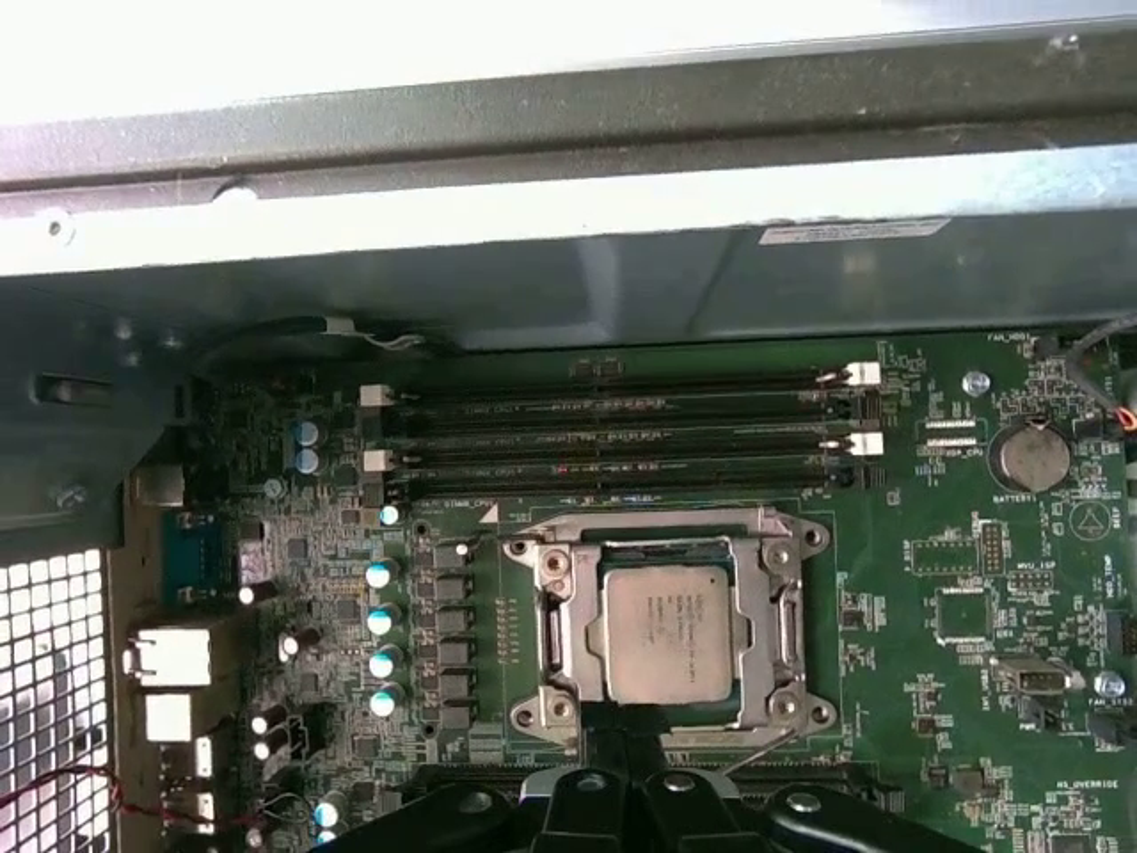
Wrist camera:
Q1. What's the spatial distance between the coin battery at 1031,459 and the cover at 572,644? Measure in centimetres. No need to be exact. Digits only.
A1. 15

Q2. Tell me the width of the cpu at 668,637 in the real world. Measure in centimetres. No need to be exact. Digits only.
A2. 4

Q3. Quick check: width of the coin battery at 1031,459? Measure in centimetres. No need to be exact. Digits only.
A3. 2

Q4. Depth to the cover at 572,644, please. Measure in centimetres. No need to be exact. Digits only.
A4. 22

